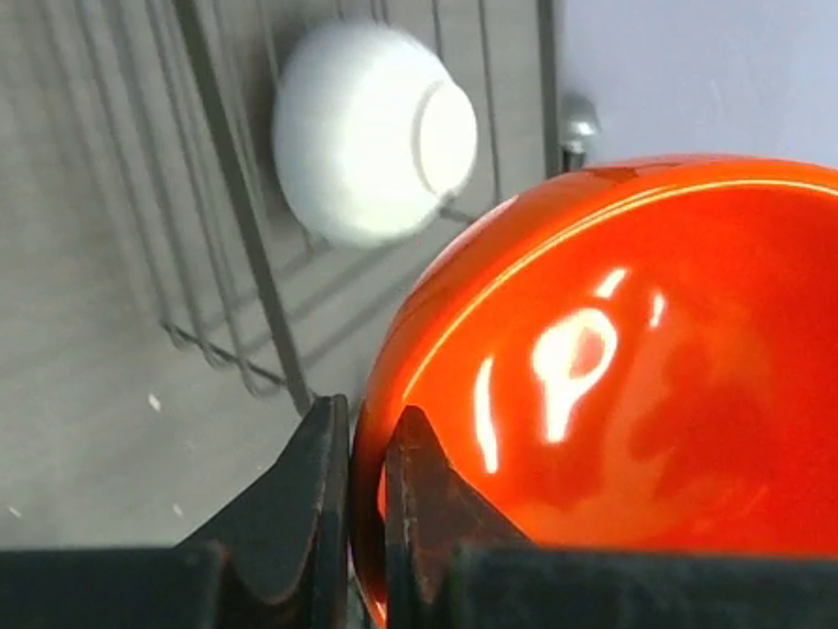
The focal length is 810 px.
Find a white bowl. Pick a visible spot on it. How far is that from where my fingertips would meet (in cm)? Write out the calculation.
Where the fingertips would meet: at (358, 406), depth ≈ 14.9 cm
White bowl: at (369, 132), depth ≈ 38.3 cm
Forward = object depth - fingertip depth = 38.3 - 14.9 = 23.4 cm
Right of the fingertips ≈ 0.0 cm
Down from the fingertips ≈ -10.0 cm
Distance = √(forward² + right² + down²) = √(23.4² + 0.0² + (-10.0)²) = 25.4 cm
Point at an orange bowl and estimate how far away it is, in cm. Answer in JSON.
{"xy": [707, 361], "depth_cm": 16.6}
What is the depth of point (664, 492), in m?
0.169
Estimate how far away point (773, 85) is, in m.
0.702
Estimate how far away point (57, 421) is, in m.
0.345
